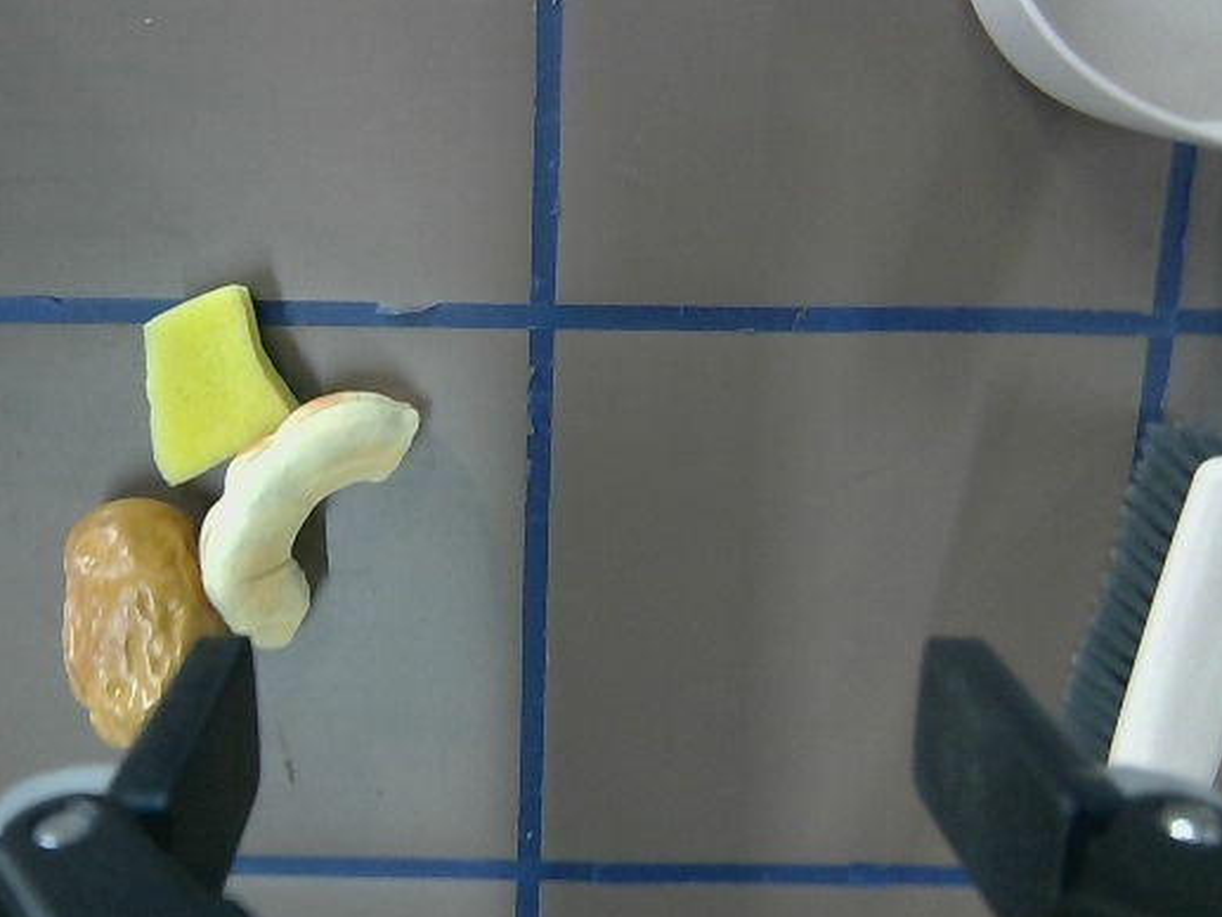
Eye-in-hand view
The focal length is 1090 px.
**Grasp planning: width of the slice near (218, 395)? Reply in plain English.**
A gripper closing on the slice near (218, 395) needs an opening of about 49mm.

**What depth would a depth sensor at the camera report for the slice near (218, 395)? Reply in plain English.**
Judging by eye, the slice near (218, 395) is 421mm from the camera.

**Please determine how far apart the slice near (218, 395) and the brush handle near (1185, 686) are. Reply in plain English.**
The Euclidean distance from the slice near (218, 395) to the brush handle near (1185, 686) measures 368mm.

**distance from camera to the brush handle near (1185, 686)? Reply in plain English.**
The estimated depth of the brush handle near (1185, 686) from the camera is 386mm.

